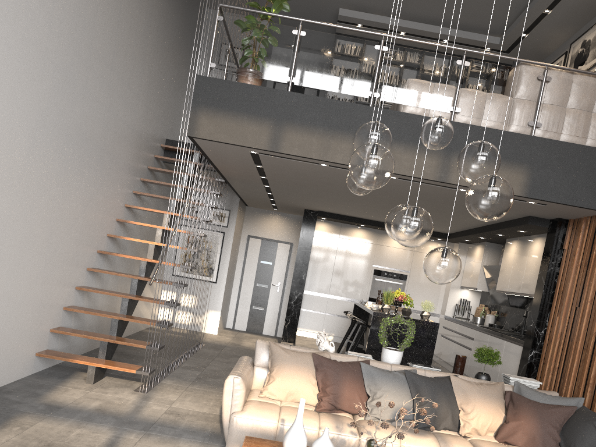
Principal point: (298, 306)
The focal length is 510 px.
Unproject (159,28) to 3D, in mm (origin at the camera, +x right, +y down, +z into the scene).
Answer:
(-1943, -3893, 7129)

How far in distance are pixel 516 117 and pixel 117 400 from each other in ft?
15.9

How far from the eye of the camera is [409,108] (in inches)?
203

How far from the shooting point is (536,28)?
7738 millimetres

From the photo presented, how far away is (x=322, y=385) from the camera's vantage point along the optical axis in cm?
447

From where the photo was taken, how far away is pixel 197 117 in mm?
5051

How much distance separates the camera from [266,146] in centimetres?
507

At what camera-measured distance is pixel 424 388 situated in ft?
14.7

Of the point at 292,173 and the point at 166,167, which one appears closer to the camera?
the point at 292,173

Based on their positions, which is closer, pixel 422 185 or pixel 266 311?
pixel 422 185

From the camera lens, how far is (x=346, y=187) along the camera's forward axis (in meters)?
6.38

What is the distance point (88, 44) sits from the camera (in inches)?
204

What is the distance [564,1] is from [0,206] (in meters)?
7.46

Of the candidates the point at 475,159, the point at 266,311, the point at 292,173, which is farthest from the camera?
the point at 266,311

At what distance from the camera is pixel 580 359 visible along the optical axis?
5221mm

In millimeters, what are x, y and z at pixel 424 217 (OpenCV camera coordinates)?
(702, -493, 2836)

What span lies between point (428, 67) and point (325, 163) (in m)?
1.39

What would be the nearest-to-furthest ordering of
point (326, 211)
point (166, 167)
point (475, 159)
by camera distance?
1. point (475, 159)
2. point (166, 167)
3. point (326, 211)

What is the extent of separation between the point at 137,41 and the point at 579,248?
585 cm

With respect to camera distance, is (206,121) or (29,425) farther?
(206,121)

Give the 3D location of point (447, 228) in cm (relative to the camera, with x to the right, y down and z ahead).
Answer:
(254, -132, 862)

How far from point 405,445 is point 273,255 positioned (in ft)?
25.9

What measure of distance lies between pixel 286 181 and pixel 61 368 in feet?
11.7
